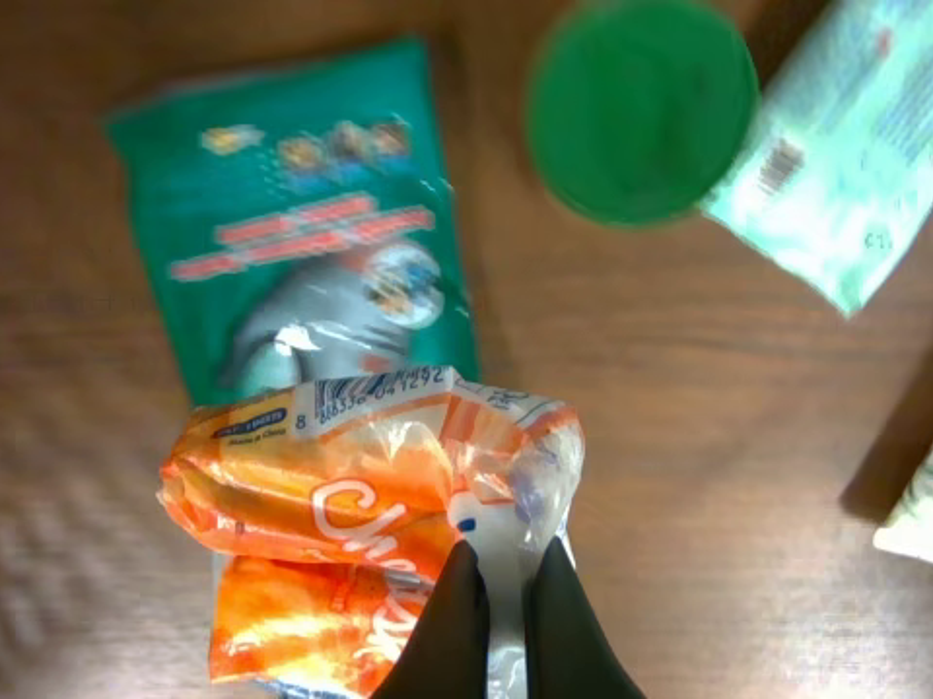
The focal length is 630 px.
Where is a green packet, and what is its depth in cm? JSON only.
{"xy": [290, 191], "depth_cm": 24.8}
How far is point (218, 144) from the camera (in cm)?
24.7
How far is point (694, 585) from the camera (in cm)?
29.9
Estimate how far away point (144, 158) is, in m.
0.257
